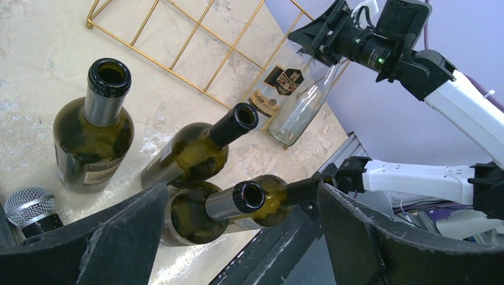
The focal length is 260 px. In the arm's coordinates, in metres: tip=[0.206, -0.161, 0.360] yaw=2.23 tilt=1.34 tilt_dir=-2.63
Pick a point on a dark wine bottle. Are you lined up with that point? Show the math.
Dark wine bottle: at (189, 160)
Where the gripper would land, going straight down: (129, 238)
Gap right in the image ≈ 0.019 m
Gap up in the image ≈ 0.073 m
Image right, in the arm's axes = (cos(yaw), sin(yaw)) = (cos(2.23), sin(2.23)) = (-0.612, 0.790)
Image up, in the arm's axes = (-sin(yaw), cos(yaw)) = (-0.790, -0.612)
Move = gap right * image right + gap up * image up = 0.019 * (-0.612, 0.790) + 0.073 * (-0.790, -0.612) = (-0.069, -0.030) m
Target = tip + move = (0.206, -0.161) + (-0.069, -0.030) = (0.137, -0.191) m
Length of the move = sqrt((-0.069)^2 + (-0.030)^2) = 0.075 m
Lined up (within 0.02 m)? 0.075 >= 0.02, so no
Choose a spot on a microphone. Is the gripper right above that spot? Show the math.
Microphone: at (30, 204)
Where the gripper would land, going straight down: (129, 238)
Gap right in the image ≈ -0.131 m
Gap up in the image ≈ 0.027 m
Image right, in the arm's axes = (cos(yaw), sin(yaw)) = (cos(2.23), sin(2.23)) = (-0.612, 0.790)
Image up, in the arm's axes = (-sin(yaw), cos(yaw)) = (-0.790, -0.612)
Move = gap right * image right + gap up * image up = -0.131 * (-0.612, 0.790) + 0.027 * (-0.790, -0.612) = (0.059, -0.120) m
Target = tip + move = (0.206, -0.161) + (0.059, -0.120) = (0.265, -0.281) m
Length of the move = sqrt(0.059^2 + (-0.120)^2) = 0.134 m
Lined up (within 0.02 m)? 0.134 >= 0.02, so no
